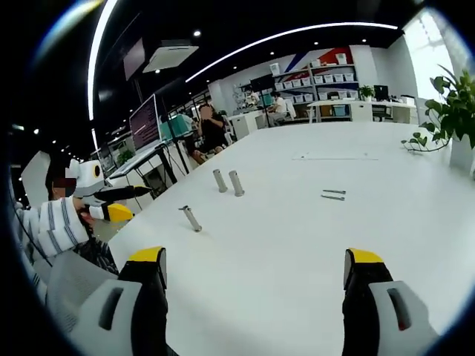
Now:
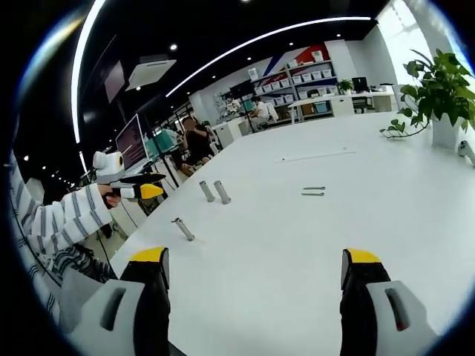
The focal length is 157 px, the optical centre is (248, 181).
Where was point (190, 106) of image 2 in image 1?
[208, 94]
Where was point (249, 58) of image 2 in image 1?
[271, 53]
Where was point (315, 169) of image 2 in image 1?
[334, 171]
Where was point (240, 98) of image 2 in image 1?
[260, 91]
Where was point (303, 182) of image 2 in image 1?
[322, 183]
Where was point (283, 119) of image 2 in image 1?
[301, 117]
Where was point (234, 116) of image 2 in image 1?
[251, 108]
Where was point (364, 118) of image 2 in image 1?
[384, 127]
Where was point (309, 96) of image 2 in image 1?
[329, 98]
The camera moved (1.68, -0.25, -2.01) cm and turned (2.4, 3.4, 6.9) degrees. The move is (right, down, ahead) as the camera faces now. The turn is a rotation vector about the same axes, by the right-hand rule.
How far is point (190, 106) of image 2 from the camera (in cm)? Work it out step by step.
In image 1: (208, 94)
Lens distortion: too large to triangulate
Depth by eye: about 562.3 cm
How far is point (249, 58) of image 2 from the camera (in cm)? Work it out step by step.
In image 1: (271, 53)
Lens distortion: too large to triangulate
Depth by eye: about 425.1 cm
